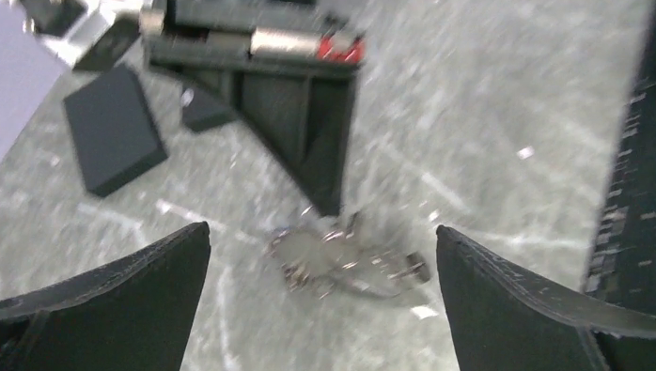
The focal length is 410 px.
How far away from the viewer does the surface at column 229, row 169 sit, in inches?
The distance between the lens and the surface at column 229, row 169 is 18.1 in.
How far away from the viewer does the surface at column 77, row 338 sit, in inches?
The distance between the lens and the surface at column 77, row 338 is 3.0 in.
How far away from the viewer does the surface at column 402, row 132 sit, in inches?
The distance between the lens and the surface at column 402, row 132 is 16.6 in.
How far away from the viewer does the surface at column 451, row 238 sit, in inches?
The distance between the lens and the surface at column 451, row 238 is 5.1 in.
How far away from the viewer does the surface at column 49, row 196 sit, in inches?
The distance between the lens and the surface at column 49, row 196 is 20.3 in.
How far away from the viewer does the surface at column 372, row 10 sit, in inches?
The distance between the lens and the surface at column 372, row 10 is 19.3 in.
